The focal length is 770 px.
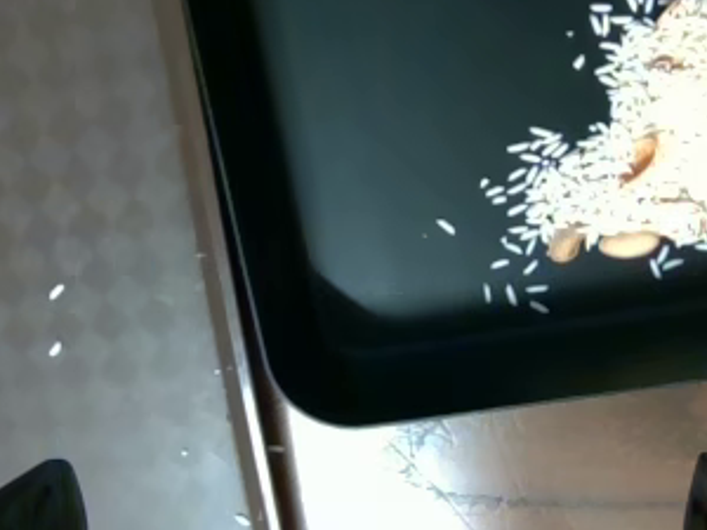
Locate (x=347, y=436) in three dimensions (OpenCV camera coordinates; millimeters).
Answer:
(-2, 62, 277)

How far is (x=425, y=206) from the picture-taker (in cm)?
25.3

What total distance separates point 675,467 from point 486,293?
0.300 ft

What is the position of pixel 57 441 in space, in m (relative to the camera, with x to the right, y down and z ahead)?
(-0.111, 0.066, 0.290)

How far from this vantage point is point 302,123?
252mm

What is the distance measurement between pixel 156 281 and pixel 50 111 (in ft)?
0.224

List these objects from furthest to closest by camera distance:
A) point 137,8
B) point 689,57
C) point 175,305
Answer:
point 175,305 > point 137,8 > point 689,57

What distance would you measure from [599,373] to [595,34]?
0.104 meters

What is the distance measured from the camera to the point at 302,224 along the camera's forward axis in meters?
0.259

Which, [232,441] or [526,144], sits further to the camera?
[232,441]

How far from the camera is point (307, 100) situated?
25.0cm

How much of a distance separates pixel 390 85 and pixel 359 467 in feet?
0.445

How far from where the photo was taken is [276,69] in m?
0.249

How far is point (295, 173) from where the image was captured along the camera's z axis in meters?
0.256

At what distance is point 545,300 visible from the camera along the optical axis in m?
0.255

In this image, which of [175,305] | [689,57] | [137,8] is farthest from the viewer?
[175,305]

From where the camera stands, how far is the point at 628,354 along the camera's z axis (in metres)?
0.240

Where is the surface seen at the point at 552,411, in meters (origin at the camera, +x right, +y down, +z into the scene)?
(0.069, 0.051, 0.266)

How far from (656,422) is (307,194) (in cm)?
14.3

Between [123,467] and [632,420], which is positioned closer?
[632,420]

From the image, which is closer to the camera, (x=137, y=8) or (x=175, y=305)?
(x=137, y=8)

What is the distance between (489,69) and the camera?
0.788 feet

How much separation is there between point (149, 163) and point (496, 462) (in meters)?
0.160
